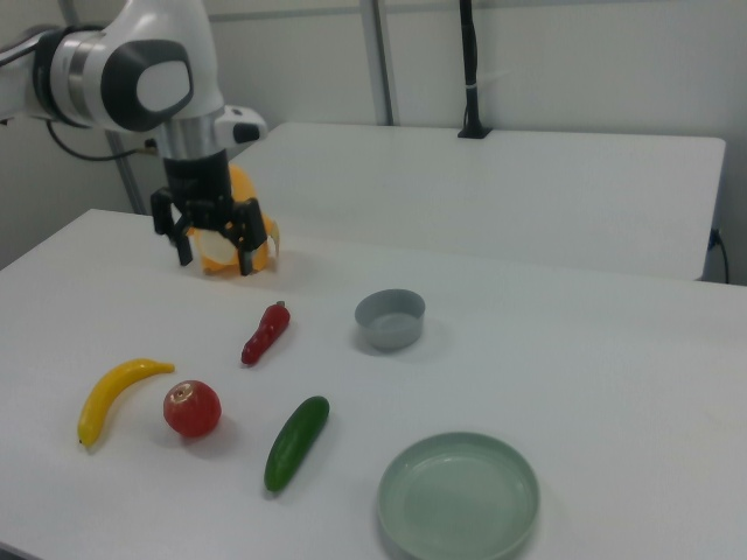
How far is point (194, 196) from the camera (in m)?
0.847
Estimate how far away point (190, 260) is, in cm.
95.9
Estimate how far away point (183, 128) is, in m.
0.797
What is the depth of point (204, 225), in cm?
89.7
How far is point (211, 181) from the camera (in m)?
0.845
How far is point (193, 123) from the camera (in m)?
0.796
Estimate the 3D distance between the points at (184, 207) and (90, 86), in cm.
22.7
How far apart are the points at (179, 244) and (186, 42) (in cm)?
27.7
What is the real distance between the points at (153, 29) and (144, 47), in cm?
2.8
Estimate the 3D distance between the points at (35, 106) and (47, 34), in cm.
7.6
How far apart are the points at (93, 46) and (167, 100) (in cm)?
8.4
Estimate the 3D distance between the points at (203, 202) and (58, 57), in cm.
23.5
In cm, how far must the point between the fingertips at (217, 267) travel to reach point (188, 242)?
5.3
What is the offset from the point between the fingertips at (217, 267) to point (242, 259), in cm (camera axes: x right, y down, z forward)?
4.0, -1.0, -3.8
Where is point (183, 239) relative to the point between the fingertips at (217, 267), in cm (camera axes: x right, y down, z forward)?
-4.4, -3.7, -0.4
